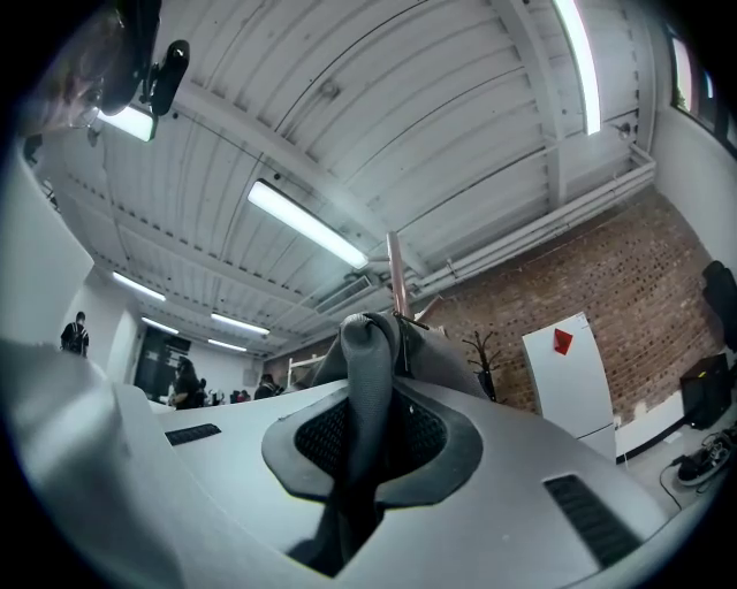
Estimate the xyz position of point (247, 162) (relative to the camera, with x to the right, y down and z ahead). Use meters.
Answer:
(-1.059, -1.086, 1.039)

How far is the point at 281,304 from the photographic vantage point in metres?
3.01

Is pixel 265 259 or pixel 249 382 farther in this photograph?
pixel 249 382

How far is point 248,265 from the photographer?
82.15 inches

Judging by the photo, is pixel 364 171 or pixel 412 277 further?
pixel 412 277

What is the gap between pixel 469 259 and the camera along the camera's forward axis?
1.74 metres

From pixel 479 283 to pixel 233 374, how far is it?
6.38m

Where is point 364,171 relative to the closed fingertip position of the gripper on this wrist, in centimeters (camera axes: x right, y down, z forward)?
(-8.0, -106.7, 116.5)

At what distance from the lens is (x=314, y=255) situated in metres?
2.06

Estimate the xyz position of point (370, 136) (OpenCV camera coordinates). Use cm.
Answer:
(-3.5, -116.5, 102.4)

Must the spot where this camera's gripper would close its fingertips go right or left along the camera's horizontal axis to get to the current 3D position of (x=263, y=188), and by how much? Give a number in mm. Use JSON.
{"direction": "left", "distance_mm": 779}

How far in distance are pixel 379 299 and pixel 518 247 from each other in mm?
1877

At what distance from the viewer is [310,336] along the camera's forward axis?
13.306ft

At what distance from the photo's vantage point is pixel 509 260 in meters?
1.76

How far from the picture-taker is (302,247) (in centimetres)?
193.6

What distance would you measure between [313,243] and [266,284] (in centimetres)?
115.0

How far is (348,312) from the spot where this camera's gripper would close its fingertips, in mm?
2728

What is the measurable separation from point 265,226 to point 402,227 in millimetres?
1485

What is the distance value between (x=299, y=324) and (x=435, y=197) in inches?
145.50

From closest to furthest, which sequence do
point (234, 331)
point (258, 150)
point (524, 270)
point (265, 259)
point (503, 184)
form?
point (258, 150)
point (503, 184)
point (524, 270)
point (265, 259)
point (234, 331)

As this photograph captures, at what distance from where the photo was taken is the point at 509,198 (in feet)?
4.77

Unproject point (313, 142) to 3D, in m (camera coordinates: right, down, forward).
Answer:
(-0.459, -1.141, 1.019)

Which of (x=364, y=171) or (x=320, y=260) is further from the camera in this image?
(x=320, y=260)

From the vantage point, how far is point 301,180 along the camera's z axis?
1263 mm

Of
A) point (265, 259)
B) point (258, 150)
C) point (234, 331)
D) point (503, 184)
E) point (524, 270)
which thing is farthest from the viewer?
point (234, 331)

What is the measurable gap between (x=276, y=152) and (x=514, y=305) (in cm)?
255.8

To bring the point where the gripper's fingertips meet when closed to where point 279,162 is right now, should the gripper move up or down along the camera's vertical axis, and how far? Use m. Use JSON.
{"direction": "up", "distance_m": 1.018}
